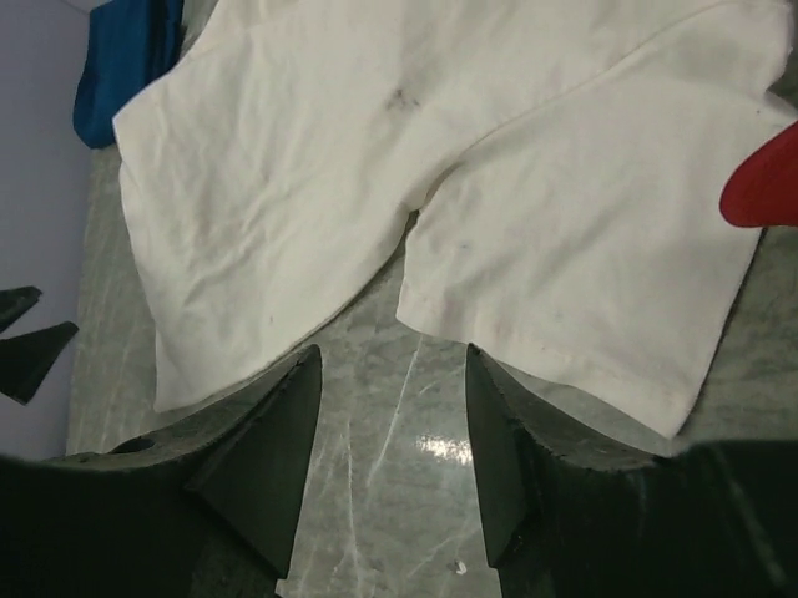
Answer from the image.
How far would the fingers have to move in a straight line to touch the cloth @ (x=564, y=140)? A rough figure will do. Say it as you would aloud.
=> Eighteen centimetres
